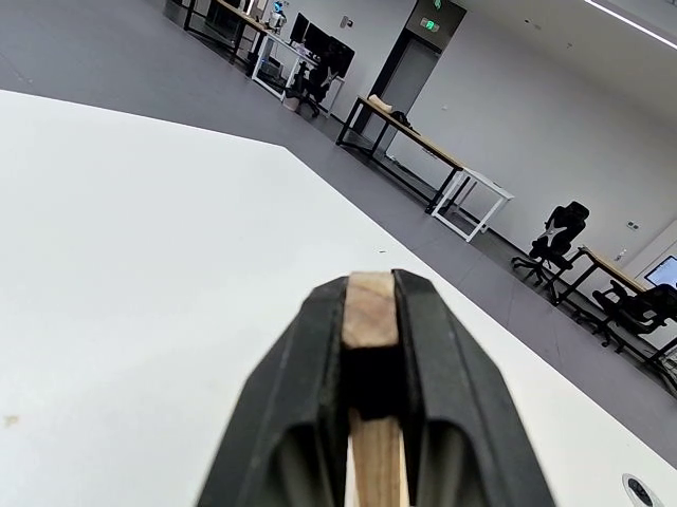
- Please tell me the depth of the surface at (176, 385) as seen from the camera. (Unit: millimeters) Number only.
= 189
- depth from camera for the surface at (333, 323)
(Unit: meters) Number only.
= 0.068
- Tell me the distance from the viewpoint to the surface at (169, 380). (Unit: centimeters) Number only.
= 18.9
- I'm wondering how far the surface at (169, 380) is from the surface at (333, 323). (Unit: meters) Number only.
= 0.169
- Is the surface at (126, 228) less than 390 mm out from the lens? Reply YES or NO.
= YES.
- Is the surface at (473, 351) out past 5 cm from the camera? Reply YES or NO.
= YES.
